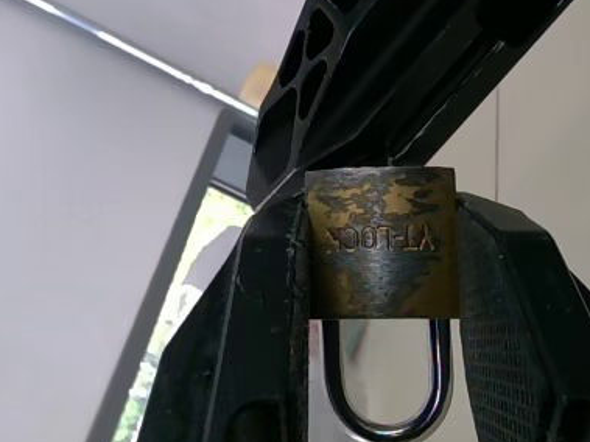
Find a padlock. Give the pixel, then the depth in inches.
(383,246), 3.7 inches
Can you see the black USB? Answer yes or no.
no
